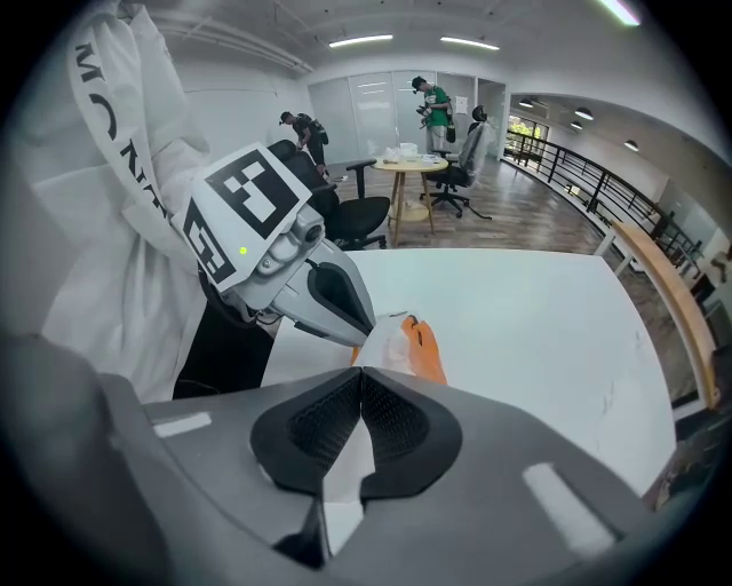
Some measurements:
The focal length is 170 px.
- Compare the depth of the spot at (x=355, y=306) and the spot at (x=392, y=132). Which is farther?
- the spot at (x=392, y=132)
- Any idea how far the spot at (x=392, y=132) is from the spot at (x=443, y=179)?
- around 3.15 m
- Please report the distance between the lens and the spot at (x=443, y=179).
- around 1.49 m
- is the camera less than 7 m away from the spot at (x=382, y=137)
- yes
